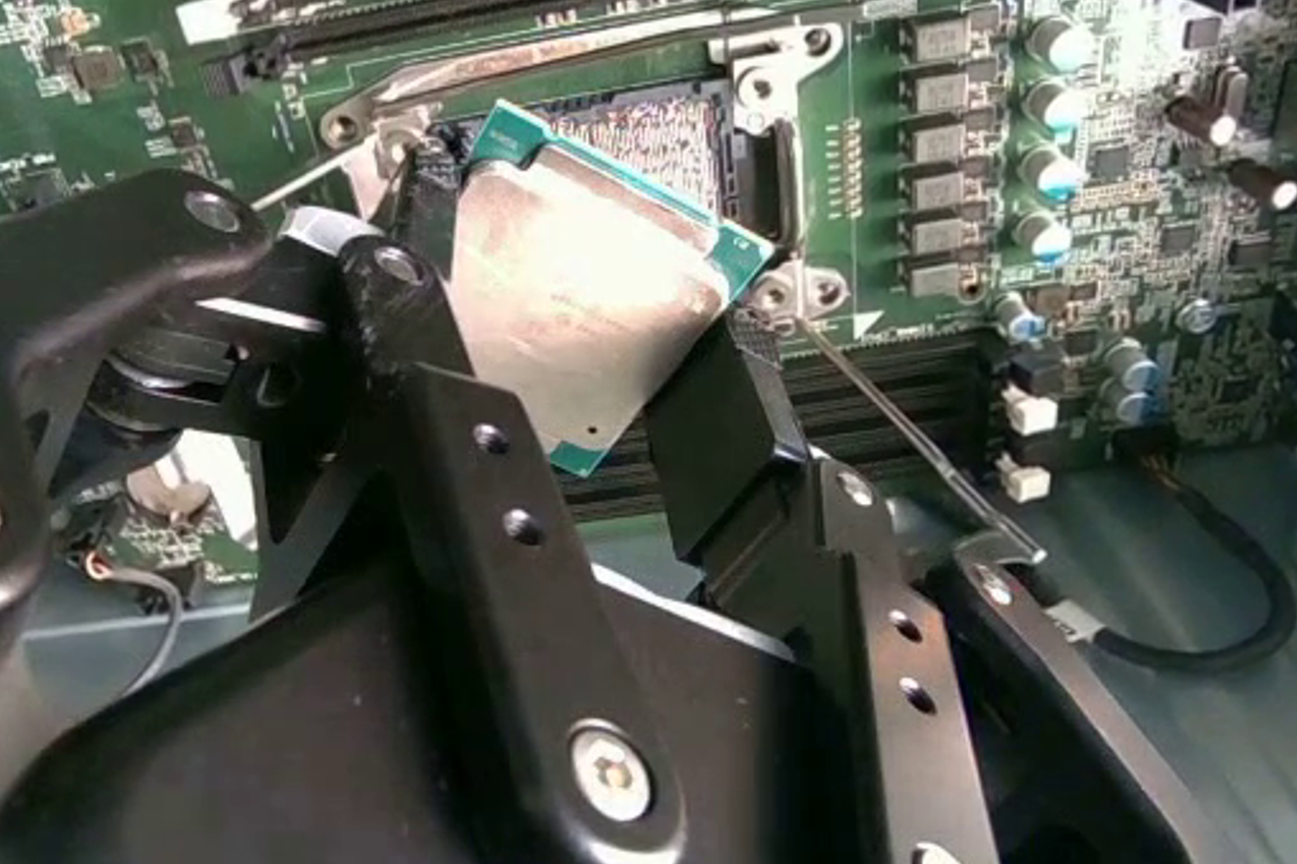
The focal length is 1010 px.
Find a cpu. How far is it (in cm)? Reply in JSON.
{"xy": [574, 276], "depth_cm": 14.3}
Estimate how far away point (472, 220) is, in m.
0.14
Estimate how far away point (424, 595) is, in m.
0.08
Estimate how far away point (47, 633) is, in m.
0.27
